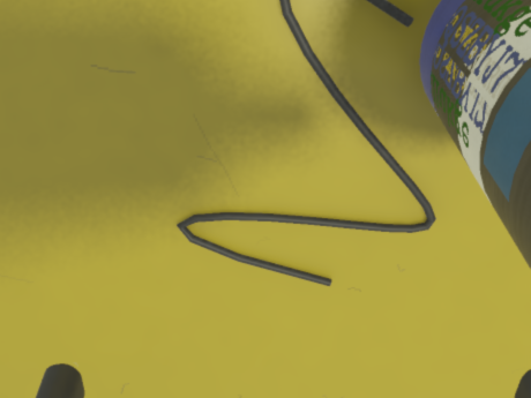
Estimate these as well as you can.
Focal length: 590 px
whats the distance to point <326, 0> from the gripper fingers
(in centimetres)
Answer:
12.4 cm
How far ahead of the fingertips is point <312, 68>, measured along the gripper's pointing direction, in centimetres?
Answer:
11.7 cm
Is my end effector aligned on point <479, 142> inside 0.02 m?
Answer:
No
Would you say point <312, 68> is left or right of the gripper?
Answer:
Right
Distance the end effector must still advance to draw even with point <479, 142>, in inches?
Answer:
2.1 in
